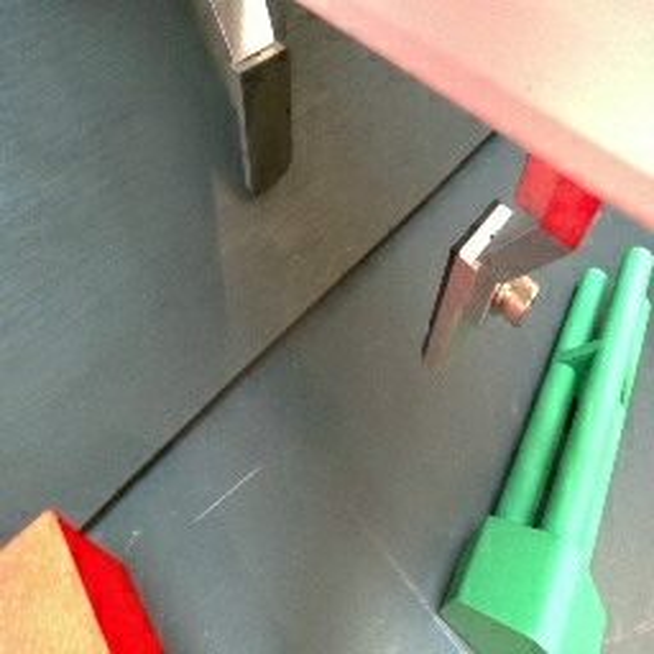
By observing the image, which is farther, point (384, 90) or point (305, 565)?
point (384, 90)

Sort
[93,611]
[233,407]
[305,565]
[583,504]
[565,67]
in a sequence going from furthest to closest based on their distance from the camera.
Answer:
[233,407], [305,565], [583,504], [93,611], [565,67]

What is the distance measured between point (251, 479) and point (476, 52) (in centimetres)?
13.4

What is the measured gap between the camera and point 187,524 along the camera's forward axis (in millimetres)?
151

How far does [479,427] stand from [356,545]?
6.6cm

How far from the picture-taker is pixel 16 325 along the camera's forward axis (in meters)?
0.130

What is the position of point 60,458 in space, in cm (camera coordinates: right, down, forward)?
(-9.1, 3.4, 13.8)

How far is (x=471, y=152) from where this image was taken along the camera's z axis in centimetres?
25.5

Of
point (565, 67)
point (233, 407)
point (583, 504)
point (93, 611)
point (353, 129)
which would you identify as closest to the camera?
point (565, 67)

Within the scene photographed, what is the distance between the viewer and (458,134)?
23.5cm

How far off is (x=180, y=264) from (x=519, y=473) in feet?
0.469

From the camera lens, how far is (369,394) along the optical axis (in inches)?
6.98

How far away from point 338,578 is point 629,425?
136mm

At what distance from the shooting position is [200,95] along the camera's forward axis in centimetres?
15.6

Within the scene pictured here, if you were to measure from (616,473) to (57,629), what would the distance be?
0.647 feet

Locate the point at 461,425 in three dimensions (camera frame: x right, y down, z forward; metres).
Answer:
(0.061, 0.031, 0.172)

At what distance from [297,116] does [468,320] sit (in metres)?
0.107

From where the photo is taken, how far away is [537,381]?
0.182 metres

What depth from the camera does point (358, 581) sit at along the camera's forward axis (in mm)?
144

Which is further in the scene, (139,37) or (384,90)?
(384,90)

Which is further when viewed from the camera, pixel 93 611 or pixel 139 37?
pixel 139 37

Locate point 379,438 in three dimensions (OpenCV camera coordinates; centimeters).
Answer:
(2.5, 3.4, 16.8)

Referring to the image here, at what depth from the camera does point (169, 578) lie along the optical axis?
5.63 inches
